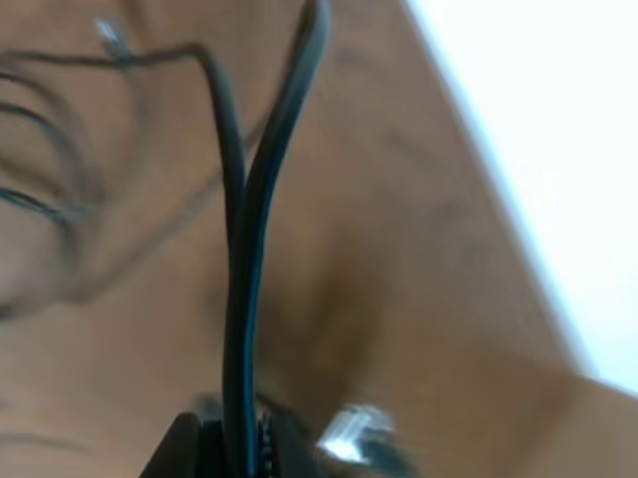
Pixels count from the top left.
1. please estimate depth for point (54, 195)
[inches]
In camera coordinates, point (54, 195) has a depth of 16.2 in.
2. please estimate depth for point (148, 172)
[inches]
In camera coordinates, point (148, 172) has a depth of 18.1 in.
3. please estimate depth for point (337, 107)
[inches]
In camera coordinates, point (337, 107) has a depth of 22.8 in.
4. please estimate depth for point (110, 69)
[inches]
In camera coordinates, point (110, 69) has a depth of 16.5 in.
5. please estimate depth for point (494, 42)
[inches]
In camera coordinates, point (494, 42) has a depth of 22.0 in.
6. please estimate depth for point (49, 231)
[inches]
In camera coordinates, point (49, 231) has a depth of 16.3 in.
